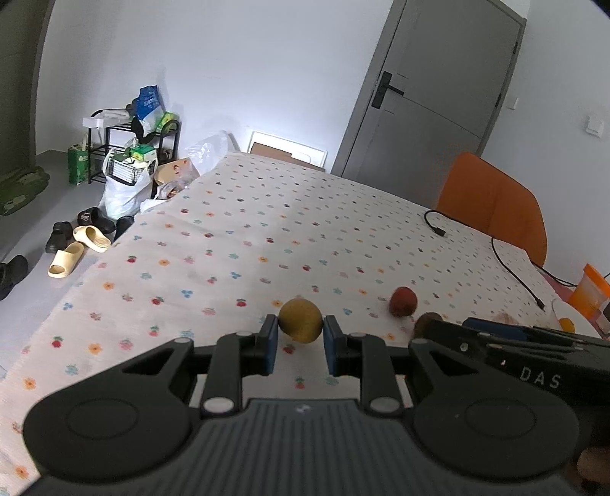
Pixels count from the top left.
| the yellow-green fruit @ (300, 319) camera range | 0.15 m |
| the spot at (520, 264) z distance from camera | 0.48 m |
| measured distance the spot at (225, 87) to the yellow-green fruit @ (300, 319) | 1.69 m |
